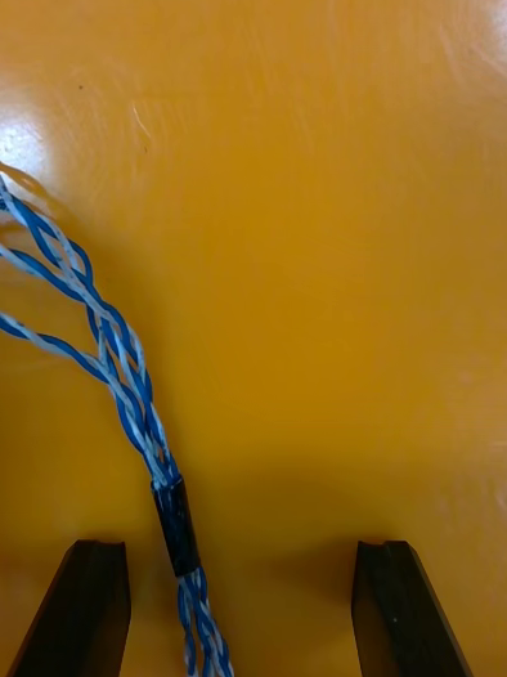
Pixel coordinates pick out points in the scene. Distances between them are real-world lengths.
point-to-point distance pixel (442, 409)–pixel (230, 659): 71 millimetres
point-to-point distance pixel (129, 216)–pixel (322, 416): 49 millimetres
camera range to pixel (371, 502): 100 millimetres
